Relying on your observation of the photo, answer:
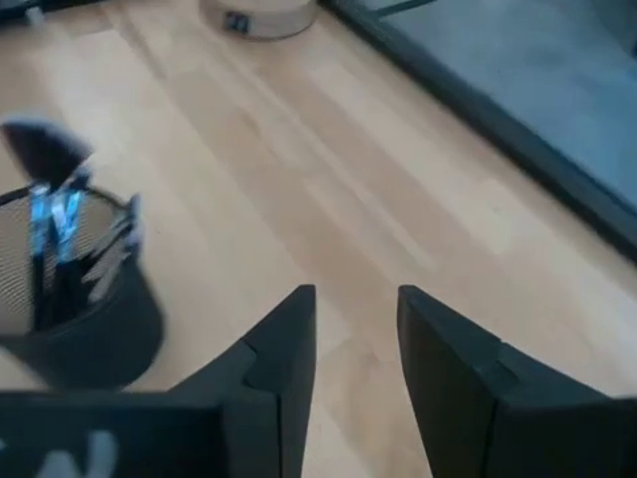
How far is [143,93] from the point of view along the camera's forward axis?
44.5cm

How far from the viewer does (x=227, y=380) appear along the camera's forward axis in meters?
0.061

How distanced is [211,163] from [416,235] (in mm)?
195

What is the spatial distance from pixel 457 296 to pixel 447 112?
0.241 metres

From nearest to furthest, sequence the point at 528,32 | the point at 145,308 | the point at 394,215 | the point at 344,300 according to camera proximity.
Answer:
1. the point at 145,308
2. the point at 344,300
3. the point at 394,215
4. the point at 528,32

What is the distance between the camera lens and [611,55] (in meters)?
2.368

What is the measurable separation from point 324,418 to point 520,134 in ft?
1.162

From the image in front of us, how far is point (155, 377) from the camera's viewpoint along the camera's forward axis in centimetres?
27.7

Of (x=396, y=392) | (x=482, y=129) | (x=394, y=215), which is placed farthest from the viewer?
(x=482, y=129)

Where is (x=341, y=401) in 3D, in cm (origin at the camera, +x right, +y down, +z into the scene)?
(1.5, 10.6, 28.1)

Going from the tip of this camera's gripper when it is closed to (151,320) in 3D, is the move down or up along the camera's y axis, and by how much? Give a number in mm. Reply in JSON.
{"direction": "down", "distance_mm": 31}

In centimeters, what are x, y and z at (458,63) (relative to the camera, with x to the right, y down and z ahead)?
(69.8, -87.6, 214.2)

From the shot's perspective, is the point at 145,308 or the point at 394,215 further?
the point at 394,215

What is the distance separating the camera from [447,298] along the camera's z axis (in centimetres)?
33.8

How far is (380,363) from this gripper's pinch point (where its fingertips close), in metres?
0.205

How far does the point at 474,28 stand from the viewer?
93.58 inches

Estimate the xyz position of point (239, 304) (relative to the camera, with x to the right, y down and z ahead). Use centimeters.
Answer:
(-5.7, 4.8, 31.5)

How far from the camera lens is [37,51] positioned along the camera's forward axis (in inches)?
18.42

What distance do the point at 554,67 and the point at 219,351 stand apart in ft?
8.292

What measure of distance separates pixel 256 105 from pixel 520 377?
433 millimetres

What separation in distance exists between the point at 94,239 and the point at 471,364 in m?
0.224

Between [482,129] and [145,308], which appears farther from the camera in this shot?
[482,129]

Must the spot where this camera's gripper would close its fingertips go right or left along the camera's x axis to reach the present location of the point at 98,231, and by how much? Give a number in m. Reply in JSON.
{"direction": "left", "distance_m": 0.132}

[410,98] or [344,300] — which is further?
[410,98]

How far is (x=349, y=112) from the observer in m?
0.466

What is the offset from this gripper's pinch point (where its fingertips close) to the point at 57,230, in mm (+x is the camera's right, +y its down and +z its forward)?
(-149, -24, 119)

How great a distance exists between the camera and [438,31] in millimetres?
2317
